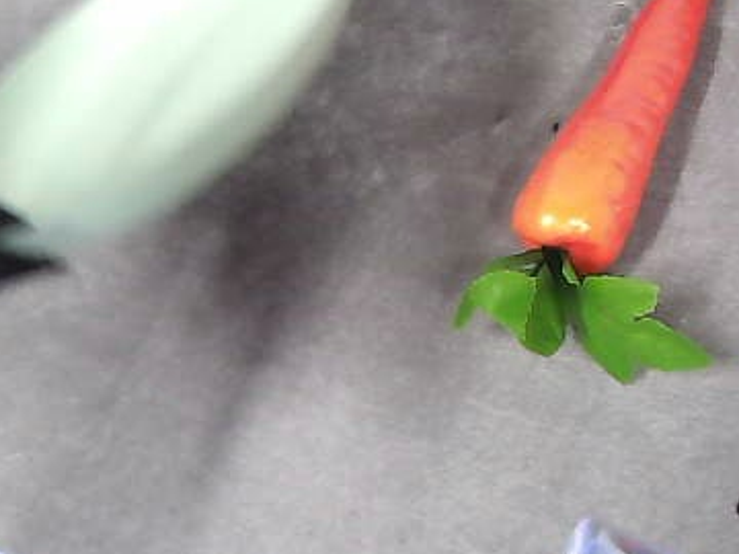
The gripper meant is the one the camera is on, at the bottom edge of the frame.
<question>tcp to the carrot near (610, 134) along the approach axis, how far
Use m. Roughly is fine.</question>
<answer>0.23 metres</answer>
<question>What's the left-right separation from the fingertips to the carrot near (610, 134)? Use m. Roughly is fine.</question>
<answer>right 0.13 metres</answer>
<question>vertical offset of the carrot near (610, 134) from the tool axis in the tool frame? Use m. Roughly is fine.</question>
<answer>up 0.03 metres</answer>
